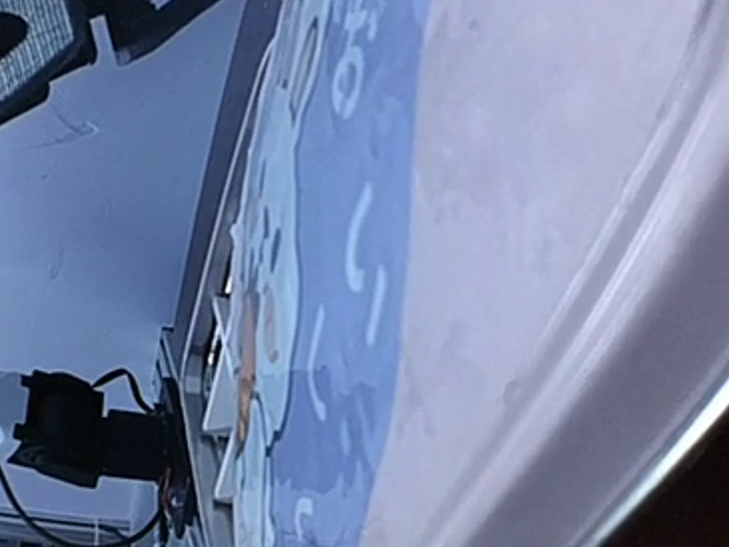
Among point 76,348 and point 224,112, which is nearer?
point 224,112

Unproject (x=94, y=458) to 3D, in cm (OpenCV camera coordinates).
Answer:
(-23.0, 16.1, 53.8)

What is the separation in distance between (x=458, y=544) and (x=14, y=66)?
0.490 ft

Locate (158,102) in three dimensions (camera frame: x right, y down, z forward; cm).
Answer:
(-22.6, -18.6, 70.6)

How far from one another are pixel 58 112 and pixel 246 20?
0.229m

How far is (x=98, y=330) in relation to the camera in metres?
0.741

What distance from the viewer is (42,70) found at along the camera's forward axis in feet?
0.489

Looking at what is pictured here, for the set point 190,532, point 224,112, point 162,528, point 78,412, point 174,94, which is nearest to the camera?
point 190,532

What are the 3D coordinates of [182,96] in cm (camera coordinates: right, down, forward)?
(-20.1, -19.4, 71.4)

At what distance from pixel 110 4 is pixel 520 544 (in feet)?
0.774

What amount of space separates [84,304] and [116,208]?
0.117 meters

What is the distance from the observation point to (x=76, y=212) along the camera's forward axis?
0.701 m

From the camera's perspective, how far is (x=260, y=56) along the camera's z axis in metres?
0.555

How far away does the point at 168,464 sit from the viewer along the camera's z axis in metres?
0.561

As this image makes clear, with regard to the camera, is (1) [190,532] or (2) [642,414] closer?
(2) [642,414]

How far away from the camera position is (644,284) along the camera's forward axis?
0.056m

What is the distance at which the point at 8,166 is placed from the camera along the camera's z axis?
662 mm

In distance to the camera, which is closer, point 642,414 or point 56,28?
point 642,414

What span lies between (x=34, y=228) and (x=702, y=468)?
0.718 metres

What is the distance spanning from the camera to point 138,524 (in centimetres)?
77.8

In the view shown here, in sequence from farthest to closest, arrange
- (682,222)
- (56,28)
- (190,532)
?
(190,532) → (56,28) → (682,222)

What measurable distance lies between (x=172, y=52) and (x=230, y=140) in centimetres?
16.7

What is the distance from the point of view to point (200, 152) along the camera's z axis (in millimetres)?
736
